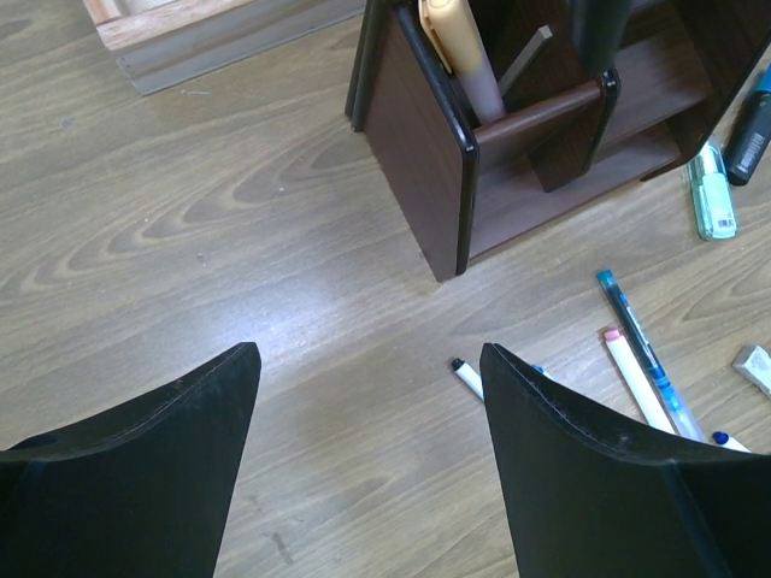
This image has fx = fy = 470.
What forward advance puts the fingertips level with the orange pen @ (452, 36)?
roughly 5.0in
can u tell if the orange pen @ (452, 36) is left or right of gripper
right
